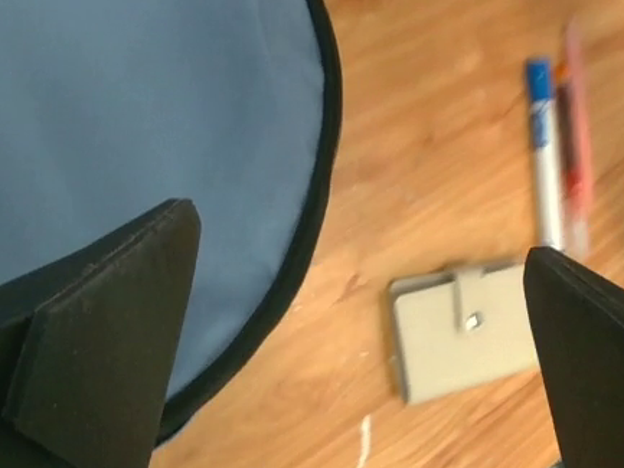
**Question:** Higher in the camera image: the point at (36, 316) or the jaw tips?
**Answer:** the jaw tips

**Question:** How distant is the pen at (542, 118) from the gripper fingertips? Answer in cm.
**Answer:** 33.2

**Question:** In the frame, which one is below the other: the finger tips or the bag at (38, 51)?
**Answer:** the finger tips

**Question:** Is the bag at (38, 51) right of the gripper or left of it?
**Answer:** left

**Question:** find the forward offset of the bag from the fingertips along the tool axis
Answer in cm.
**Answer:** 12.6

